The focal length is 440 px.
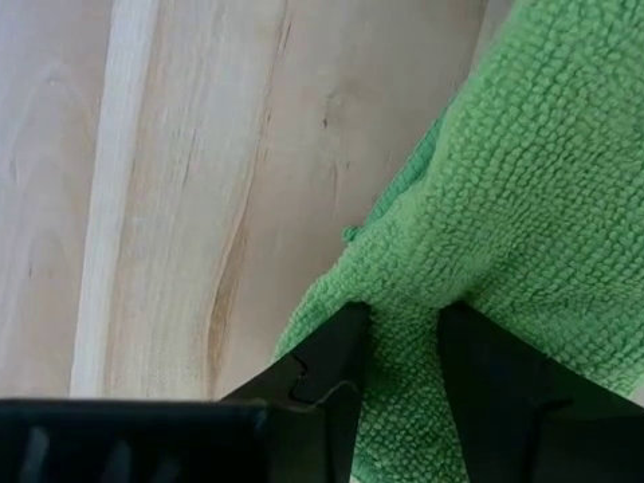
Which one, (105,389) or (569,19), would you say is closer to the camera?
(569,19)

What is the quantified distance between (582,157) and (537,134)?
10 millimetres

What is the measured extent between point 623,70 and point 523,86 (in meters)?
0.017

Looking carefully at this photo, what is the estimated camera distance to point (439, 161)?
3.19 inches

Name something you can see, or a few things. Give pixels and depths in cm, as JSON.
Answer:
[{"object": "green towel", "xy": [576, 201], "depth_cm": 7.8}]

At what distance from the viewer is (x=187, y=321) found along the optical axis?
0.122 meters

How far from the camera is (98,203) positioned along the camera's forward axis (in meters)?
0.123

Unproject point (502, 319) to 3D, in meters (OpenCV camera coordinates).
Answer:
(0.038, 0.017, 0.088)

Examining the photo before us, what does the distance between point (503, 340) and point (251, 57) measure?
0.085 metres

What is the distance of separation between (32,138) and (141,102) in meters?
0.034

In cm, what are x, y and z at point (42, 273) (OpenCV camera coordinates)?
(-7.9, 0.9, 13.1)

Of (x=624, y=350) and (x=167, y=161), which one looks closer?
(x=624, y=350)

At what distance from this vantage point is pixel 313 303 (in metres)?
0.100

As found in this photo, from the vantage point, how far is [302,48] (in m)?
0.103

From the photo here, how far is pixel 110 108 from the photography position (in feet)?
0.385

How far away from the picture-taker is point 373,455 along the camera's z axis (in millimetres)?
97

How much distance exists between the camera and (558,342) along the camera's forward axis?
0.084 meters

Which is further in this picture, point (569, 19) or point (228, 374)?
point (228, 374)
